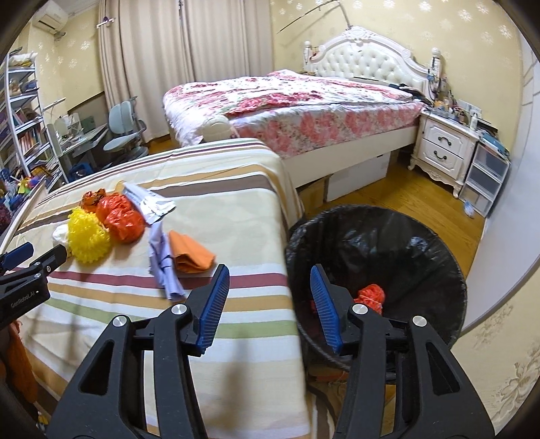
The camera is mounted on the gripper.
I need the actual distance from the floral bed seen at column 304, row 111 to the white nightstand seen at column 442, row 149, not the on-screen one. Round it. roughly 130cm
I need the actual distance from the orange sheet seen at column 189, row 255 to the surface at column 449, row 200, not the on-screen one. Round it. roughly 181cm
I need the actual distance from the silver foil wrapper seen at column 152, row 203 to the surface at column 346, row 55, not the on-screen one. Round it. roughly 266cm
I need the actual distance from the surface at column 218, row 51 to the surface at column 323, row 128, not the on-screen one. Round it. roughly 252cm
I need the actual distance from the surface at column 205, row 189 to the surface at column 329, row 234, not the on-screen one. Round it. roughly 20cm
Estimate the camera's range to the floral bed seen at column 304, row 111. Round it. Looks like 74cm.
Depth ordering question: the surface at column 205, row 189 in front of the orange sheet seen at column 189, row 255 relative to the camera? no
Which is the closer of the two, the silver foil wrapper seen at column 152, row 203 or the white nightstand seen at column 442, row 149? Pretty sure it's the silver foil wrapper.
